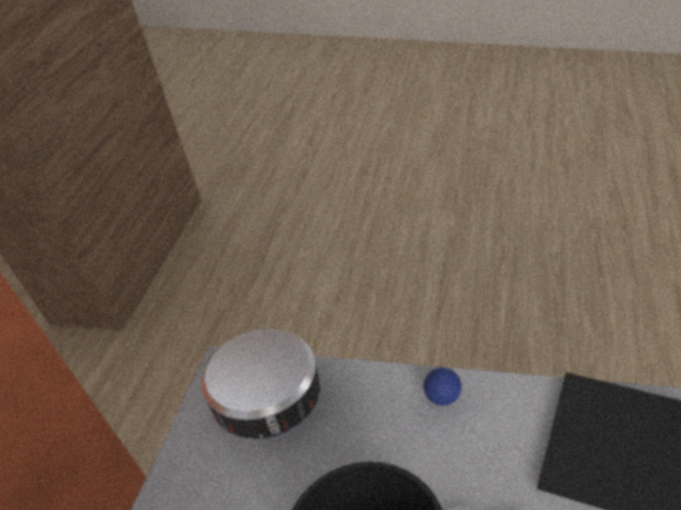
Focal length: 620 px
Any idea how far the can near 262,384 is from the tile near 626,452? 0.26 m
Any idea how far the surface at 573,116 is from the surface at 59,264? 1.62 m
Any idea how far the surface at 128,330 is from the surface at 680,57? 2.18 m
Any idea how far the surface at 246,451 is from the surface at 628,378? 1.07 m
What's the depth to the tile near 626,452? 0.40 m
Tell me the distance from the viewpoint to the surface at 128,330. 1.56 m
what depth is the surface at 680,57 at 2.32 m
